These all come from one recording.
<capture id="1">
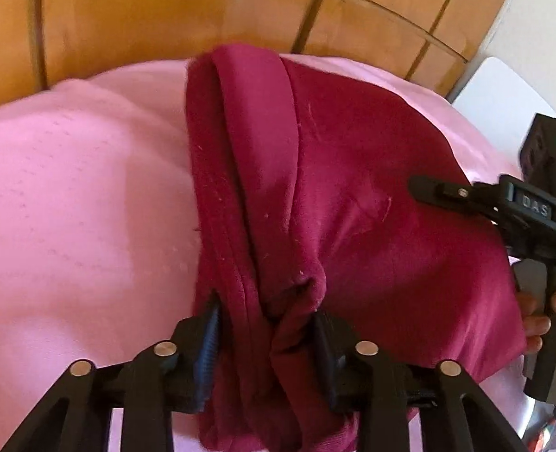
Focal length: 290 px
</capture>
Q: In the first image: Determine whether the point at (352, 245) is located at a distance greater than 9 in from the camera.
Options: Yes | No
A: No
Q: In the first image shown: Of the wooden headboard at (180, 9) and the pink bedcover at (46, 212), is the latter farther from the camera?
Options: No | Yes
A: No
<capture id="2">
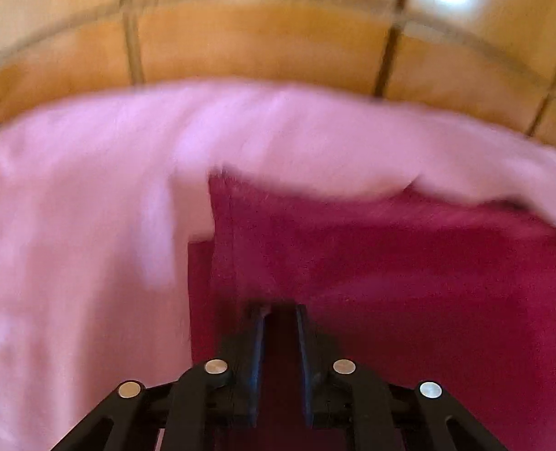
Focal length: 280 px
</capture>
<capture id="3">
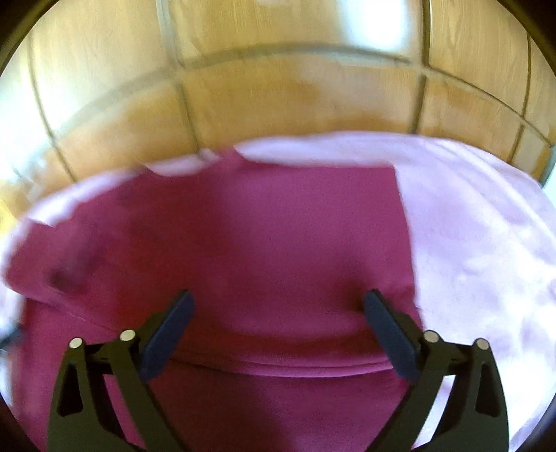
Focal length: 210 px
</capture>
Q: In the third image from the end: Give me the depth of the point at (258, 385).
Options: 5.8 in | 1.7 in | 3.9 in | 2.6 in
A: 3.9 in
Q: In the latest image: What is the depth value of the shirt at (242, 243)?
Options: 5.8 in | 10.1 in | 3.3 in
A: 5.8 in
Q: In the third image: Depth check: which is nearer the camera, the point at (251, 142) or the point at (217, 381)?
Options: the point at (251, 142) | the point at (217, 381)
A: the point at (217, 381)
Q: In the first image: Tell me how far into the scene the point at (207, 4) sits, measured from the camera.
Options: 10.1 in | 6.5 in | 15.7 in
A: 10.1 in
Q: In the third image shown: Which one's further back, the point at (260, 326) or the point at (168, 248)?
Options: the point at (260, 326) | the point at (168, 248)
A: the point at (168, 248)
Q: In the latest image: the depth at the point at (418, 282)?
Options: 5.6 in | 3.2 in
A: 5.6 in
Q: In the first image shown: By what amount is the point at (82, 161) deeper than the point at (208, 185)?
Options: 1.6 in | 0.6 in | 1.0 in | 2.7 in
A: 1.6 in
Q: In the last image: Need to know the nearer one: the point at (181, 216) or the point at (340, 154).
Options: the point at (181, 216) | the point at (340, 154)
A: the point at (181, 216)
